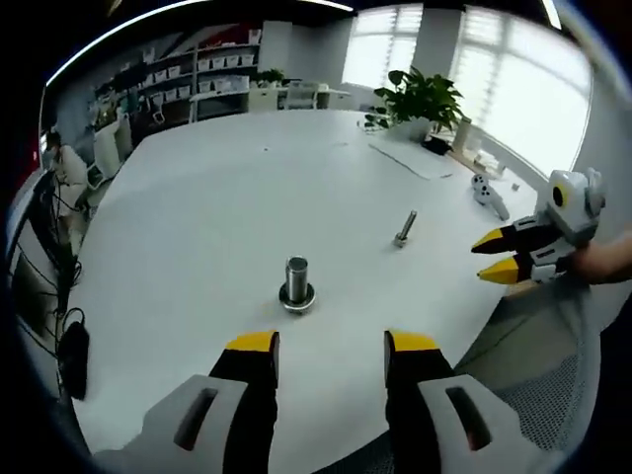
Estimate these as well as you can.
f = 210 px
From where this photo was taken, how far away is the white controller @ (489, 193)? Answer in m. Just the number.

0.467

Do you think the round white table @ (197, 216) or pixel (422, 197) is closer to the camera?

round white table @ (197, 216)

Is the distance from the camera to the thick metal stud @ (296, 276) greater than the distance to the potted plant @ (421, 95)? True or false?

False

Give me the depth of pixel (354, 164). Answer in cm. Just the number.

49.6

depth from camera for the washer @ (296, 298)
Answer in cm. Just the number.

19.6

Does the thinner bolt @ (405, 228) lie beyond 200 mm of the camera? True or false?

True

